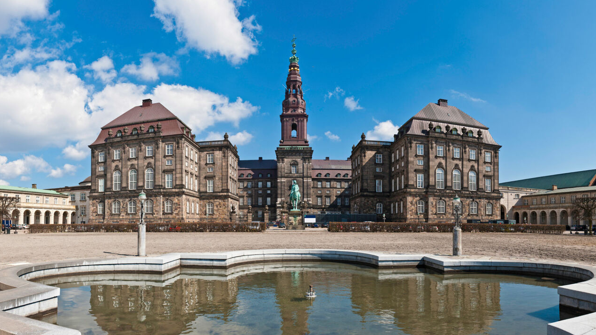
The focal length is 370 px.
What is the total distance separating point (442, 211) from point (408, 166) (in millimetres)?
9920

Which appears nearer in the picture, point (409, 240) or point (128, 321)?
point (128, 321)

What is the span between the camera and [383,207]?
74294 millimetres

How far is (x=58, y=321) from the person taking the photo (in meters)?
8.49

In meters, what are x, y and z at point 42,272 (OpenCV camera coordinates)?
(-8.76, 3.59, 12.65)

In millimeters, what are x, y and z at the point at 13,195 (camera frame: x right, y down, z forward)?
(-59829, 5877, 77737)

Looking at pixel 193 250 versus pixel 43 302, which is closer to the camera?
pixel 43 302

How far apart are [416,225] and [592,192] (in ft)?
162

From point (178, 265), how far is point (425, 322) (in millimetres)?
10123

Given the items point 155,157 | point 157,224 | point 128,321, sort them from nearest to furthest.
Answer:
point 128,321
point 157,224
point 155,157

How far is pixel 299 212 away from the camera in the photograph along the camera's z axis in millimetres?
53691

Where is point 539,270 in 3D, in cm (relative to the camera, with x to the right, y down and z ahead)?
(893, 382, 1368)

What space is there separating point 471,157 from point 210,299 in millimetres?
66838

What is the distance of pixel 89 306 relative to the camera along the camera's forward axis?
9622 mm

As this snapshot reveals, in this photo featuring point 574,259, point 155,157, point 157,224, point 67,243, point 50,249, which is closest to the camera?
point 574,259

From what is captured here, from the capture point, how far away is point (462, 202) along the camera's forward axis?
213ft

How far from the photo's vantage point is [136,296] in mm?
10678

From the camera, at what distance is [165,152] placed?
66.4m

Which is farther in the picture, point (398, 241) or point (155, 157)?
point (155, 157)

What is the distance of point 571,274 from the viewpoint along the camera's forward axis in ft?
41.6

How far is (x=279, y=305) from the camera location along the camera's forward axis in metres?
9.78

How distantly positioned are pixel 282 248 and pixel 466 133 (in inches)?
2199

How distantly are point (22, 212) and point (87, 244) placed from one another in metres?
68.9
